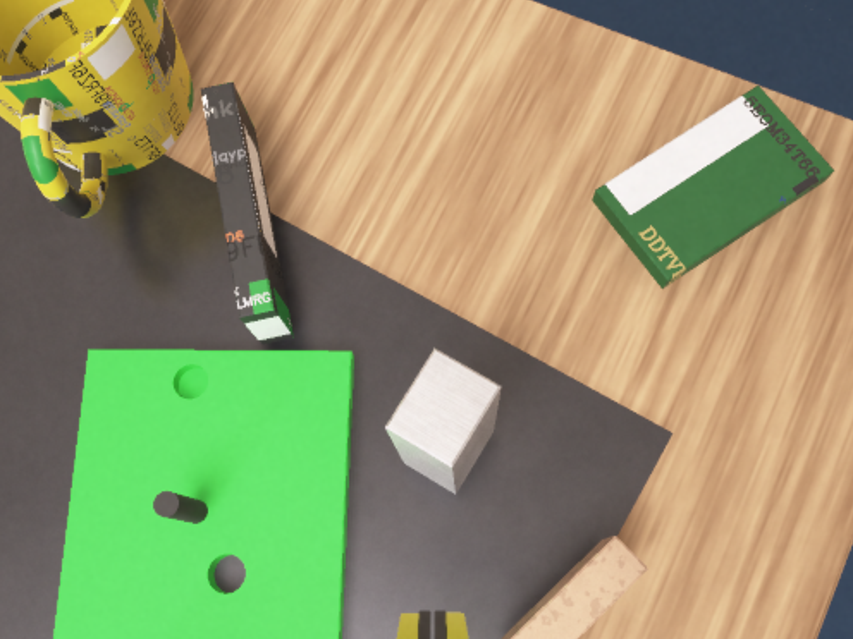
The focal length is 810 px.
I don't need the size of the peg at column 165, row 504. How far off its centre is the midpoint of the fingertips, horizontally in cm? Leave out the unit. 10.4
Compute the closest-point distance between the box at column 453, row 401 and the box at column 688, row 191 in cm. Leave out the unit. 9.2
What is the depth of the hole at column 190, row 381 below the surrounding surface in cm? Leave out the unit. 0.6
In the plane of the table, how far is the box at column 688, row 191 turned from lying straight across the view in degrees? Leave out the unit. 34
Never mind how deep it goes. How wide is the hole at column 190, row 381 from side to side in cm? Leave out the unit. 1.5
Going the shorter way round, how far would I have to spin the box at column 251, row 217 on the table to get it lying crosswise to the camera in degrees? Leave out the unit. 78
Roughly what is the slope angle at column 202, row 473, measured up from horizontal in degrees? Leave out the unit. 0
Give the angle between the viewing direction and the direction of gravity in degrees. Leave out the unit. 19
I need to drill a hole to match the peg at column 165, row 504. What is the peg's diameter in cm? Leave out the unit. 0.9
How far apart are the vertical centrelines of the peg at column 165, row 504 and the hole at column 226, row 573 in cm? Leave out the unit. 2.7
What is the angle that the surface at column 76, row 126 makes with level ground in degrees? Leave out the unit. 85
